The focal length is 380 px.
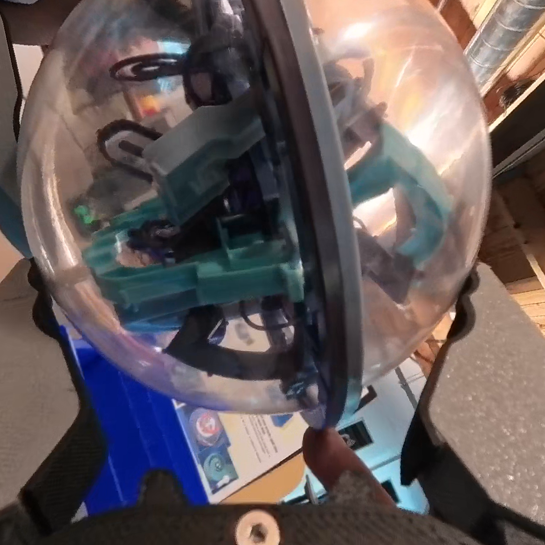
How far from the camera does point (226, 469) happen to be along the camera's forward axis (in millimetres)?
540

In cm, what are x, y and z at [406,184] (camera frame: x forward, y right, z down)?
(9.3, 3.3, -2.1)

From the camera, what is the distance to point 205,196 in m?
0.091

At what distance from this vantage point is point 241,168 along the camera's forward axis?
9.0 cm

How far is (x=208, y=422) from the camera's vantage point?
55.3 cm

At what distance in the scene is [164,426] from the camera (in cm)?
49.1

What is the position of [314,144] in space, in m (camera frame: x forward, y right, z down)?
(0.072, 0.008, -0.024)

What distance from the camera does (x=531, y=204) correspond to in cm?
315.3

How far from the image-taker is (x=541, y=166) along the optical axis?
3.003 meters

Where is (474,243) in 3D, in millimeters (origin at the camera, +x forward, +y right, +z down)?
(107, 56, -8)

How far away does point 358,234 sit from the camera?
0.091 meters

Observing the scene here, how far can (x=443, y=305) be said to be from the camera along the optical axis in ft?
0.349

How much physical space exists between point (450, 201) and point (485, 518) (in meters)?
0.070
